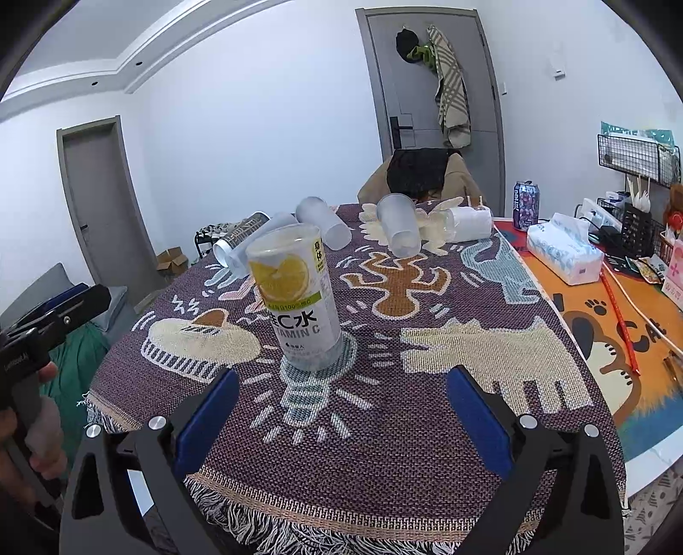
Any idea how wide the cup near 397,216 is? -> Approximately 63mm.
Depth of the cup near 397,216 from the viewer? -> Close to 452mm.
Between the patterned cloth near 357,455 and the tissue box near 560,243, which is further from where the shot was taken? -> I think the tissue box.
